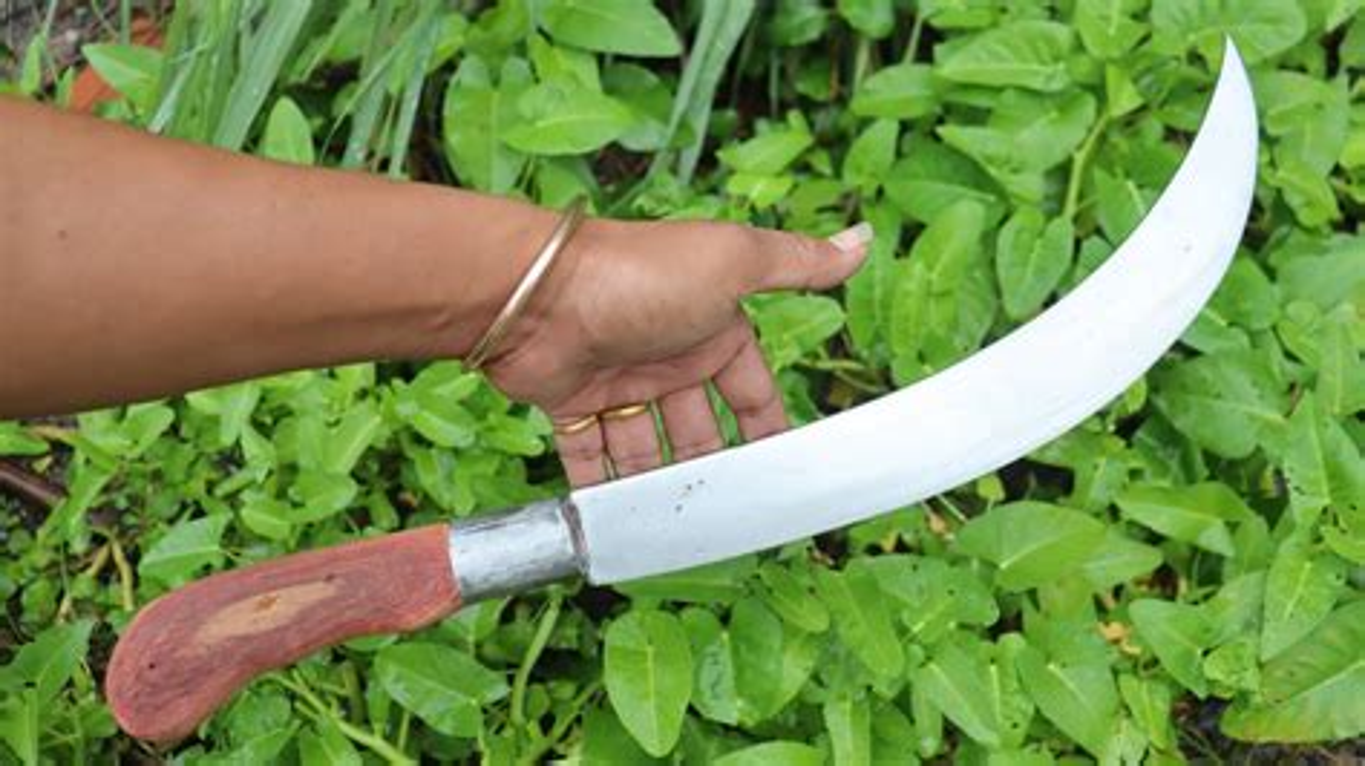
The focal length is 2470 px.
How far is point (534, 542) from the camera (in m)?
0.78
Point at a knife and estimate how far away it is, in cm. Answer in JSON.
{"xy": [727, 482], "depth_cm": 80.0}
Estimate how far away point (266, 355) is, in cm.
76.3
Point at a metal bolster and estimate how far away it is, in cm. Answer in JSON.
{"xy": [516, 551], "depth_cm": 77.6}
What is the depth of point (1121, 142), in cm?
99.4
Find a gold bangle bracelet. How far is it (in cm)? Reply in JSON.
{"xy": [528, 283], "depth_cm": 78.8}
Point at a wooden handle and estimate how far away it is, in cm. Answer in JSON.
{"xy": [269, 623], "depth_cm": 77.4}
